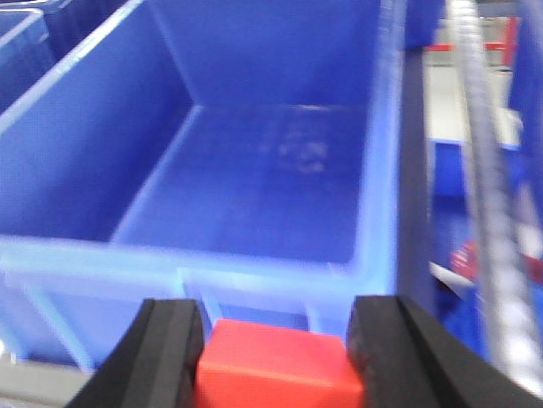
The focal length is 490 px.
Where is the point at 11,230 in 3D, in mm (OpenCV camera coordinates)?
(-237, 24, 456)

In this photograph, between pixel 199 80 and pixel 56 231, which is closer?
pixel 56 231

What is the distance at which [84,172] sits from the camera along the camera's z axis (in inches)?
21.74

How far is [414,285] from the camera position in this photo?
17.31 inches

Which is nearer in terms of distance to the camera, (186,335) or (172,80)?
(186,335)

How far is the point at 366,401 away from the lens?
94mm

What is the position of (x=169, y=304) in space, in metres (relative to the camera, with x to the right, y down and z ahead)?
(-0.022, 0.022, 0.107)

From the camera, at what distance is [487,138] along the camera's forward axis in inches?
24.96

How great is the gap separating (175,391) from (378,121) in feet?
1.089

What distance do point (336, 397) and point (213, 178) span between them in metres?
0.541

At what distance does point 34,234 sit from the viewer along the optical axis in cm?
48.3

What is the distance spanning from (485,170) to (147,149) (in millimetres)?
433

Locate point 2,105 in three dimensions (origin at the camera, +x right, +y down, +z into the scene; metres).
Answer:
(-0.332, -0.122, 0.616)

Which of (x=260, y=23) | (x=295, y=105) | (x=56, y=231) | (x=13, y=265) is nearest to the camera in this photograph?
(x=13, y=265)

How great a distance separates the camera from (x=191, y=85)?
0.750 meters

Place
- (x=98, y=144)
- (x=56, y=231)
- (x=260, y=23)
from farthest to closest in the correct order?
(x=260, y=23), (x=98, y=144), (x=56, y=231)

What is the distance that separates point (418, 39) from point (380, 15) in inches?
6.81

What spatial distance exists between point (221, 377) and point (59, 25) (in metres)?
0.735

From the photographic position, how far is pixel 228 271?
28.6cm

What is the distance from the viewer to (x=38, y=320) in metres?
0.385

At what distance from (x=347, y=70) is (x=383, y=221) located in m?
0.422

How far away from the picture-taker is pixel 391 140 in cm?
36.1
